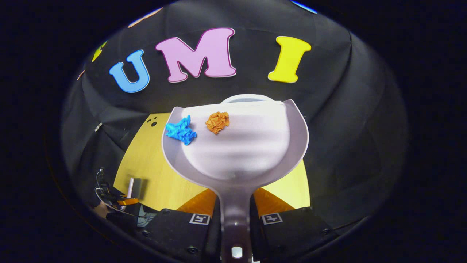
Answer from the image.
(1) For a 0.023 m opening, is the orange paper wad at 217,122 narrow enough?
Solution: no
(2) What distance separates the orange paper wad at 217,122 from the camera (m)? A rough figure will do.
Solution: The camera is 0.18 m from the orange paper wad at 217,122.
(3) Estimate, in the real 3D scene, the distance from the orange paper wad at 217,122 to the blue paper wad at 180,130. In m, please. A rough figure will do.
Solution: I'd say 0.06 m.
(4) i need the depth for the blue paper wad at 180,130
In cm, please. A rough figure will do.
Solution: Looks like 17 cm.
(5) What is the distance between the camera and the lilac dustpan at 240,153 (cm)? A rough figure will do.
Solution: Estimated at 16 cm.
